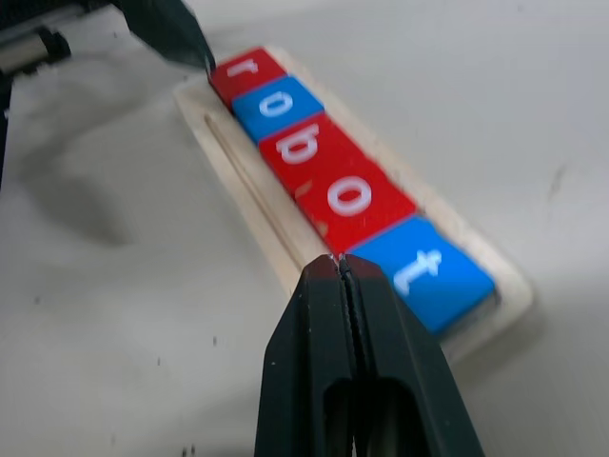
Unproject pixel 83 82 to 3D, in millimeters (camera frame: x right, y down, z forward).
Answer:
(-123, -83, 211)

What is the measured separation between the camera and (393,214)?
11.3 cm

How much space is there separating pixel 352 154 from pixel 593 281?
0.081 m

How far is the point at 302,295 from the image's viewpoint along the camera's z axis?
0.258ft

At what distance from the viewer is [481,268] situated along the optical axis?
98mm

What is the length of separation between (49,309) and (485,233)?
0.483 ft

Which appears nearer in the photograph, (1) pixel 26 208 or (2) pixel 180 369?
(2) pixel 180 369

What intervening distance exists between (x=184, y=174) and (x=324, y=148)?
0.197 feet

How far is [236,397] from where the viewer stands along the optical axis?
10.2cm

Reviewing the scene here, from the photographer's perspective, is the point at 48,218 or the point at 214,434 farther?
the point at 48,218

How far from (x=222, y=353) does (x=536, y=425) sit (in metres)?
0.082

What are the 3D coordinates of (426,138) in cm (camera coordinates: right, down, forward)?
(5.0, -3.5, 14.7)

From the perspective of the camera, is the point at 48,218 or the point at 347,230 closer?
the point at 347,230

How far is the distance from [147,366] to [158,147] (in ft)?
0.324

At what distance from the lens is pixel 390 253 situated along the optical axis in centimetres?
10.4

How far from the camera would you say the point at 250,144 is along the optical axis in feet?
0.506

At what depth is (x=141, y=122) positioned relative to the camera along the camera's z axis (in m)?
0.182

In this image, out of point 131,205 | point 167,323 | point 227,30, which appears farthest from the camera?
point 227,30

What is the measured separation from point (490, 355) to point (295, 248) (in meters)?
0.063

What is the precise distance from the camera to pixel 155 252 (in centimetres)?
13.5

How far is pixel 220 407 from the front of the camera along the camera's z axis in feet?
0.332

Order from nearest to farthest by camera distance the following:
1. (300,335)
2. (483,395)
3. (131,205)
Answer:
(300,335)
(483,395)
(131,205)

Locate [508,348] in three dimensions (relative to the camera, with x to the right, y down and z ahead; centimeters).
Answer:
(5.5, 3.2, 9.9)
